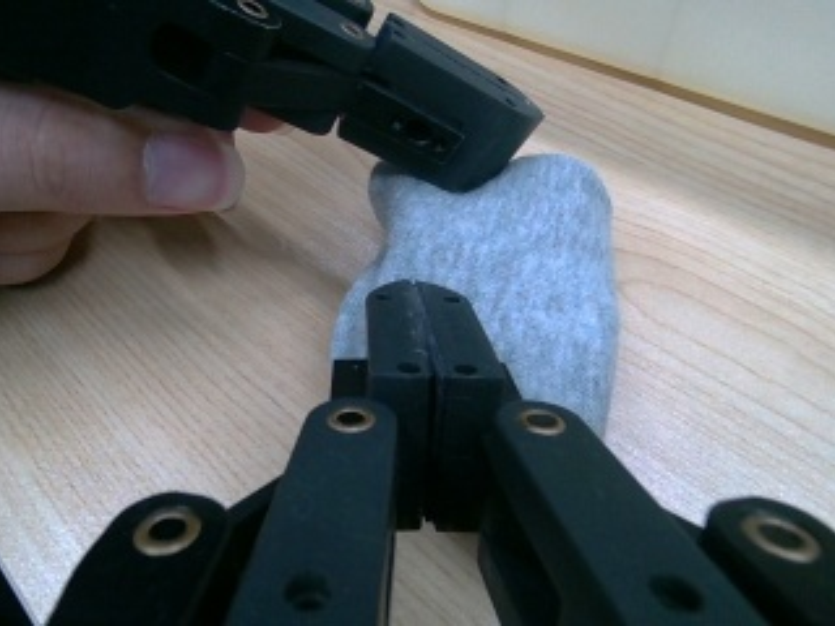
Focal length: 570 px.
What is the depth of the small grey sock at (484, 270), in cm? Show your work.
Actual size ≈ 4.2 cm
Edge pixels: (384, 246), (615, 302)
Size in the image = √((615 − 384)² + (302 − 246)²) = 238 px
Distance from the camera = focal length × actual size ÷ size in the image = 570 × 4.2 ÷ 238 = 10.1 cm
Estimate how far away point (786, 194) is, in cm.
15.1
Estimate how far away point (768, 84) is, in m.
0.158
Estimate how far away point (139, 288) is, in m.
0.152
